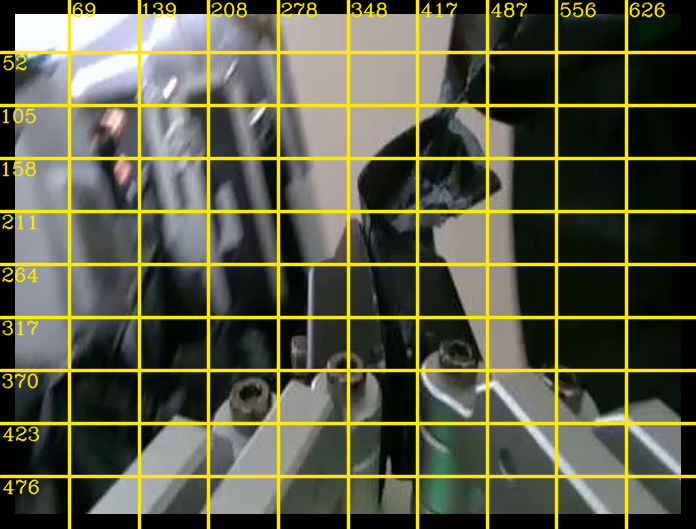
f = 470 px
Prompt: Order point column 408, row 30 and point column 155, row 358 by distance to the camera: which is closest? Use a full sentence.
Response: Of point column 408, row 30 and point column 155, row 358, nearest the camera position is point column 408, row 30.

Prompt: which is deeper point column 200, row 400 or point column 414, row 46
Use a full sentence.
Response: Depth comparison of point column 200, row 400 and point column 414, row 46: the farther is point column 200, row 400.

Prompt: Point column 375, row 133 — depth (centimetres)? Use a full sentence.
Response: From where the picture was taken, point column 375, row 133 is about 59.5 centimeters away.

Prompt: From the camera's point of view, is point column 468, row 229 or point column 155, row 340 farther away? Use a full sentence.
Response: Comparing point column 155, row 340 with point column 468, row 229, the object at greater depth is point column 155, row 340.

